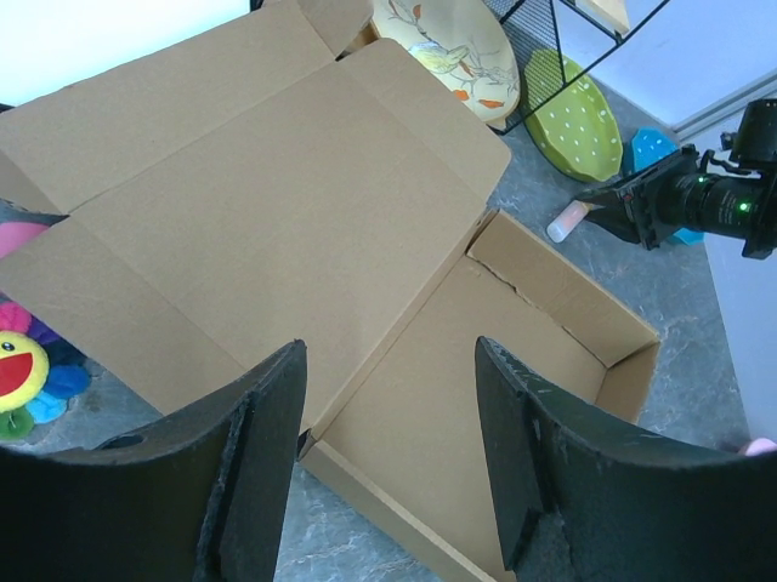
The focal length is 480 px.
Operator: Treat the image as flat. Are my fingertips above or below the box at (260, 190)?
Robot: Below
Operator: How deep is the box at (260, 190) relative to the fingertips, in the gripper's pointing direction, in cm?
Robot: 17.6 cm
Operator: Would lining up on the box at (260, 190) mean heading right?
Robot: No
